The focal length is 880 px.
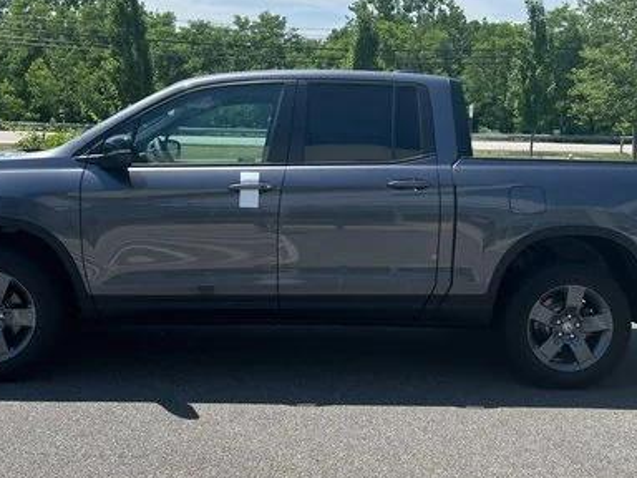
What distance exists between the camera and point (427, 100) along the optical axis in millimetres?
5364

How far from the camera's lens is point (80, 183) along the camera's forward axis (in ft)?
16.8

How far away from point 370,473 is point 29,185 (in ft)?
8.51

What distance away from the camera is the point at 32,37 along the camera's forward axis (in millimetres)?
64987

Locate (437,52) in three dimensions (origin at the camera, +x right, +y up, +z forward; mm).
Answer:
(9778, 15386, 71857)

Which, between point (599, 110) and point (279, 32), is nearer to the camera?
point (599, 110)

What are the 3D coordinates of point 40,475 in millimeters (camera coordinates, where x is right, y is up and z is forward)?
(-1243, -1055, 3988)

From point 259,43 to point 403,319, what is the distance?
65.1 metres

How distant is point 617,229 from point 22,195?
3516 millimetres

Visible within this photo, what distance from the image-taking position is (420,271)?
17.0 feet

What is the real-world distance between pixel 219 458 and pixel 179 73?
210 feet

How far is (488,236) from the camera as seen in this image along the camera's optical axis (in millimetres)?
5179

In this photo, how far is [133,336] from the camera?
6451mm

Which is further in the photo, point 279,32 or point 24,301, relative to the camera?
point 279,32

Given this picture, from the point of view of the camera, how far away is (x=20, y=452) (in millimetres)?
4245

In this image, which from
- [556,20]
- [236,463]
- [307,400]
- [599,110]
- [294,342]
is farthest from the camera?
[556,20]

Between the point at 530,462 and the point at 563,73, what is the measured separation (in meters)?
53.5

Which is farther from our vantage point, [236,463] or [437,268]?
[437,268]

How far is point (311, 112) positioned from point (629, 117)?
22592 millimetres

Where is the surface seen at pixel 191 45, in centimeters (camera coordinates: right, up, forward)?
(-970, 1477, 6660)

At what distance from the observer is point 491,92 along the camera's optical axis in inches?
2512

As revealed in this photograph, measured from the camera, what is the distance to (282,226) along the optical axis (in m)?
5.13

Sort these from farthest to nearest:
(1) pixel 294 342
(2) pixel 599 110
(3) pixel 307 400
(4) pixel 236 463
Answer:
(2) pixel 599 110 > (1) pixel 294 342 > (3) pixel 307 400 > (4) pixel 236 463
